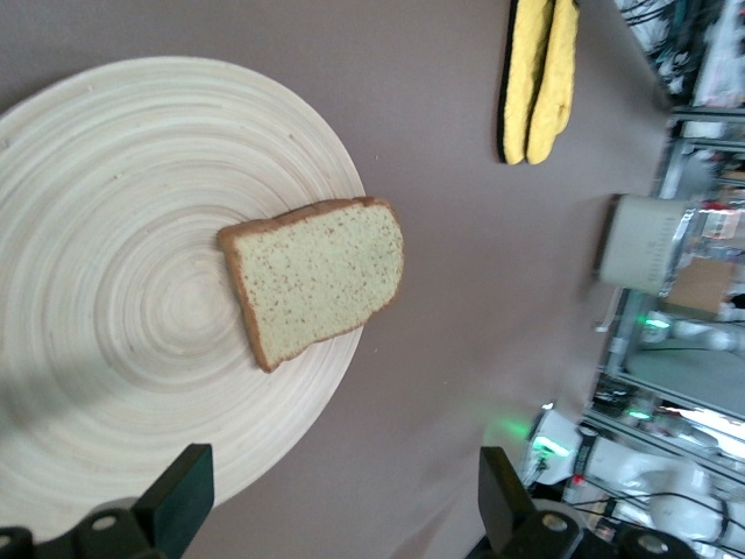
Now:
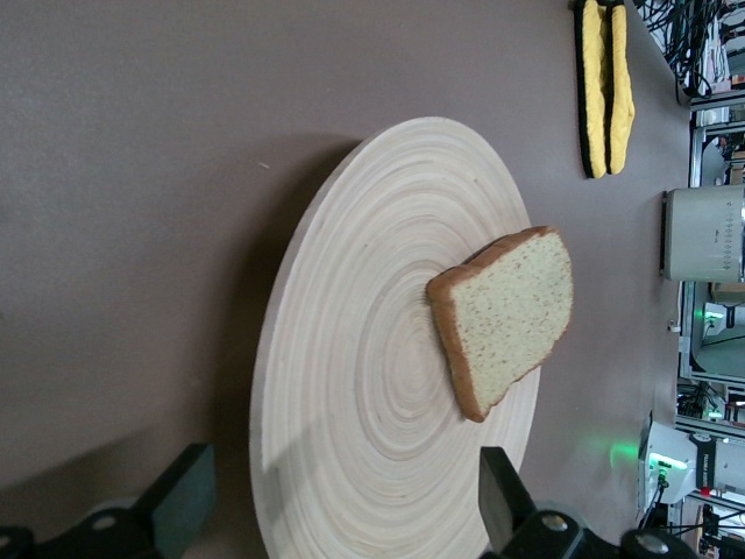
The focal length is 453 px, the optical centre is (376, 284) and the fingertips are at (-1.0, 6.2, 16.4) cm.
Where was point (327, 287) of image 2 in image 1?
[40, 209]
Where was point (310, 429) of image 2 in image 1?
[6, 340]
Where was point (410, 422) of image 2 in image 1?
[179, 358]
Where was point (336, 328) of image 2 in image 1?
[63, 252]
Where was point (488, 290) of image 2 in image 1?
[287, 248]
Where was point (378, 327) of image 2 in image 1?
[138, 261]
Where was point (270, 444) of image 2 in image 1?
out of view
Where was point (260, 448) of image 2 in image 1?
out of view
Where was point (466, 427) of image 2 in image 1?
[258, 376]
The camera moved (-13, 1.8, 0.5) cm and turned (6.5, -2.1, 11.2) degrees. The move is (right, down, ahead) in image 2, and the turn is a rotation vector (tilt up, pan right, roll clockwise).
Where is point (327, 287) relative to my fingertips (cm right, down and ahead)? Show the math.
In image 1: (40, 209)
Lens distortion: small
Without the rotation = (40, 209) rotated by (-6.5, 2.1, -11.2) degrees = (63, 325)
Parallax in x = 63 - 327 = -264 px
Pixels from centre = 63 - 376 = -313 px
Depth = (focal length * move right - pixels from centre * move ahead) / parallax = (453 * (-13) - (-313) * 0.5) / (-264) = (-5889 - (-156.5)) / (-264) = -5732.5 / (-264) = 21.7 cm
Right of the camera = (x - centre x) * depth / focal length = (327 - 376) * 21.7 / 453 = -2.3 cm
Down from the camera = (y - centre y) * depth / focal length = (287 - 284) * 21.7 / 453 = 0.1 cm
From the fingertips = (right, down, depth) - fingertips = (-2.3, 0.1, 21.7) - (-1.0, 6.2, 16.4) = (-1.3, -6.1, 5.3) cm
Between the fingers? no
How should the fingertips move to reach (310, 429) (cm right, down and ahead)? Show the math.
In image 1: (6, 340)
Lens distortion: small
Without the rotation = (6, 340) rotated by (-6.5, 2.1, -11.2) degrees = (45, 460)
Parallax in x = 45 - 310 = -265 px
Pixels from centre = 45 - 376 = -331 px
Depth = (focal length * move right - pixels from centre * move ahead) / parallax = (453 * (-13) - (-331) * 0.5) / (-265) = (-5889 - (-165.5)) / (-265) = -5723.5 / (-265) = 21.6 cm
Right of the camera = (x - centre x) * depth / focal length = (310 - 376) * 21.6 / 453 = -3.1 cm
Down from the camera = (y - centre y) * depth / focal length = (429 - 284) * 21.6 / 453 = 6.9 cm
From the fingertips = (right, down, depth) - fingertips = (-3.1, 6.9, 21.6) - (-1.0, 6.2, 16.4) = (-2.1, 0.7, 5.2) cm
Between the fingers? no
